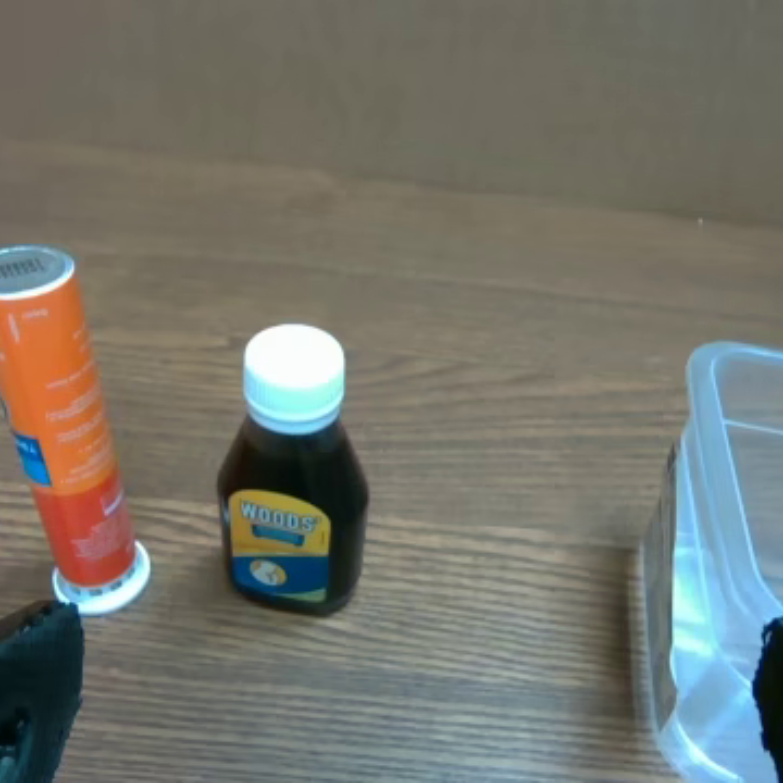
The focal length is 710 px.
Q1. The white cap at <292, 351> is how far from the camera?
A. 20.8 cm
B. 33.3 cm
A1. A. 20.8 cm

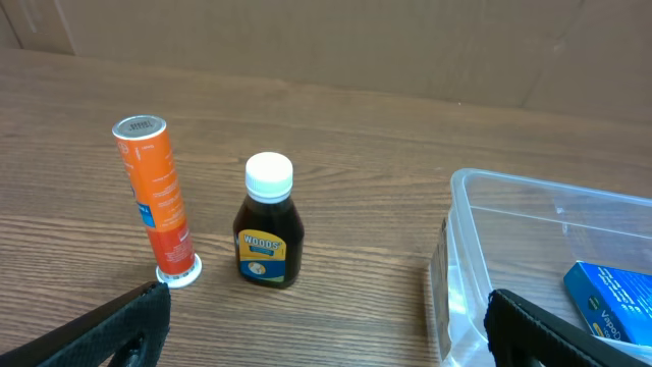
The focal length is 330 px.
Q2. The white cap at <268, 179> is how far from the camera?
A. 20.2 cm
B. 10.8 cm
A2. A. 20.2 cm

